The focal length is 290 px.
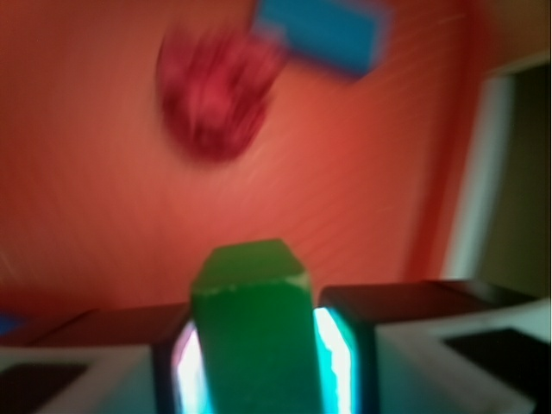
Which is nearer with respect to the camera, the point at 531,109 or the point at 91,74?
the point at 91,74

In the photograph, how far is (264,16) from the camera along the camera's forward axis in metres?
0.128

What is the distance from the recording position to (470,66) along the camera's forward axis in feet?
0.526

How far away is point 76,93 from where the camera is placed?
4.65 inches

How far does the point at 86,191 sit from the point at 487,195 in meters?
0.227

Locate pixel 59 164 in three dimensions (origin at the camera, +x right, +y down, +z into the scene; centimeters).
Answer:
(-8.9, -2.0, 11.9)

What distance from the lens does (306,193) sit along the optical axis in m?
0.145

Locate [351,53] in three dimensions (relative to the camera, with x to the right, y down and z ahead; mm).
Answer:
(44, -78, 136)

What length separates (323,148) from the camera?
14.5cm

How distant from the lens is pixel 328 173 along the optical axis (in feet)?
0.481

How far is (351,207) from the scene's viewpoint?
0.496 feet

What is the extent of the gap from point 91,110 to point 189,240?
0.072 meters

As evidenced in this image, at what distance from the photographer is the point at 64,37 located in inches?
4.51

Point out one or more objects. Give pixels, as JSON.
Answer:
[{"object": "green block", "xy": [253, 333]}]

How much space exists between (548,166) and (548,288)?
9.1cm

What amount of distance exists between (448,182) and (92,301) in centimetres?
20.0

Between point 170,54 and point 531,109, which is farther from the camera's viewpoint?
point 531,109
